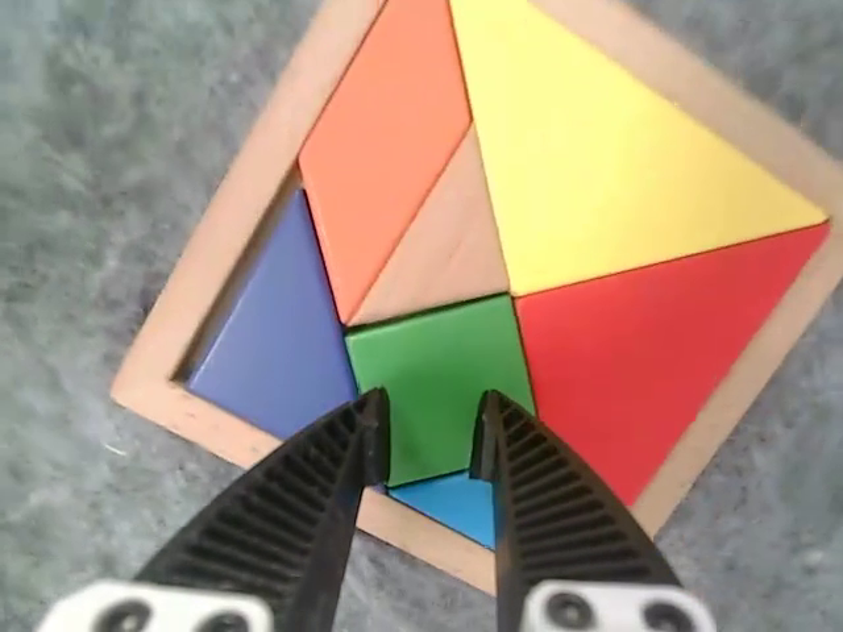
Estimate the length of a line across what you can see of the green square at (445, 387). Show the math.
True span ≈ 3.6 cm
Edge pixels: (426, 312), (466, 469)
Span in pixels = √((466 - 426)² + (469 - 312)²) = 162 px
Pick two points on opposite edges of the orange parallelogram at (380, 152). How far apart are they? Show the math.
True span ≈ 2.6 cm
Edge pixels: (320, 118), (435, 184)
Span in pixels = √((435 - 320)² + (184 - 118)²) = 133 px
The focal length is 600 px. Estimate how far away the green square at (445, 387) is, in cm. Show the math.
Distance from the camera = focal length · true span / span in pixels = 600 · 3.6 / 162 = 13.3 cm
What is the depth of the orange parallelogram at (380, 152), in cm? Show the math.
Distance from the camera = focal length · true span / span in pixels = 600 · 2.6 / 133 = 11.7 cm
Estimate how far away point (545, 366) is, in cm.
12.9
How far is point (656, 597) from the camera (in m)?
0.075
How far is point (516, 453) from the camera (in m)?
0.107
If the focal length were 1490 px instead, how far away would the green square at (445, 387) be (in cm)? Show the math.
Distance from the camera = focal length · true span / span in pixels = 1490 · 3.6 / 162 = 33.1 cm
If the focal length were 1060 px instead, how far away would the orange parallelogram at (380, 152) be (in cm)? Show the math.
Distance from the camera = focal length · true span / span in pixels = 1060 · 2.6 / 133 = 20.7 cm
